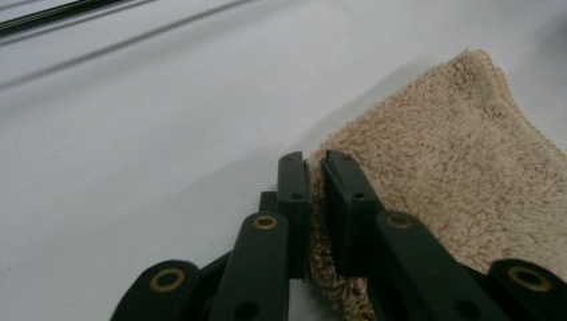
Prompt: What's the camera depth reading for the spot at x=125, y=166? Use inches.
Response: 4.2 inches.

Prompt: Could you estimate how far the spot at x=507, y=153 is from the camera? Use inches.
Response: 4.4 inches.

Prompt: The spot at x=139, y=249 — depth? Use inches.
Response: 3.8 inches.

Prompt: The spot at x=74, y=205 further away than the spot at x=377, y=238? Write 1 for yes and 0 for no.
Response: 1

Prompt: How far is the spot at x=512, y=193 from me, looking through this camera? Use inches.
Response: 4.1 inches.

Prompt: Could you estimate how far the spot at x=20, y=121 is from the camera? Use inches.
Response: 4.1 inches.

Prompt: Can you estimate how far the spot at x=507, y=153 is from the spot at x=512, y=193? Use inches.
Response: 0.7 inches.

